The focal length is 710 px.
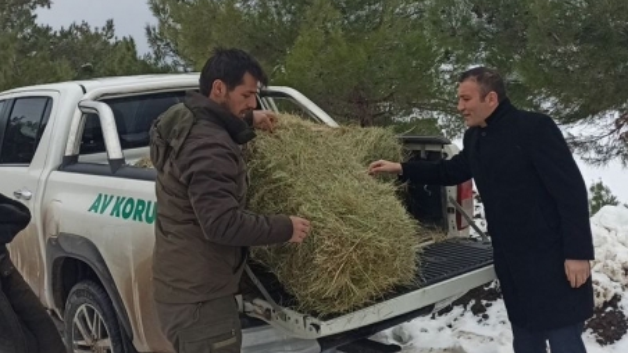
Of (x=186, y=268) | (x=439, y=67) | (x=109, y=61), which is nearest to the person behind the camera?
(x=186, y=268)

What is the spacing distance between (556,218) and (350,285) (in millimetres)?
1048

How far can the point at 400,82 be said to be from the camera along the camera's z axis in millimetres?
7163

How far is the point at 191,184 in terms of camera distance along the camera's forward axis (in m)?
2.77

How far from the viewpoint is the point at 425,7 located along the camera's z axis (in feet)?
25.9

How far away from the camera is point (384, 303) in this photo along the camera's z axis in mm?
3115

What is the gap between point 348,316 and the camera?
3.02 meters

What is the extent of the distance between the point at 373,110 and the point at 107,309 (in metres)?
4.30

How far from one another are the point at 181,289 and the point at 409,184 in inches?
71.7

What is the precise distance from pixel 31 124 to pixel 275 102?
1813mm

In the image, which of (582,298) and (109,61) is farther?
(109,61)

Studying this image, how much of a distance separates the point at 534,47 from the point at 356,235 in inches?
200

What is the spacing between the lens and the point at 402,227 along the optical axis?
3271 mm

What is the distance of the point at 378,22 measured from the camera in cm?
809

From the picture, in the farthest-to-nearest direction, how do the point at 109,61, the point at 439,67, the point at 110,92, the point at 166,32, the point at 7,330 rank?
the point at 109,61 → the point at 166,32 → the point at 439,67 → the point at 110,92 → the point at 7,330

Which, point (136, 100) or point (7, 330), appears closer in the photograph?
point (7, 330)

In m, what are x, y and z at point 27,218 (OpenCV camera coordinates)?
(-1.37, 0.20, 3.51)

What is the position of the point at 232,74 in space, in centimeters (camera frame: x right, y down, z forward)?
(-33, -41, 290)

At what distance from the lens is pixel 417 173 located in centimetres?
395

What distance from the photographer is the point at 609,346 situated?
4.83 m

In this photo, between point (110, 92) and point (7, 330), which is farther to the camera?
point (110, 92)

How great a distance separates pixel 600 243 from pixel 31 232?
4.41m

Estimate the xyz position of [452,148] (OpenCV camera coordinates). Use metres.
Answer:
(0.80, -0.17, 4.10)
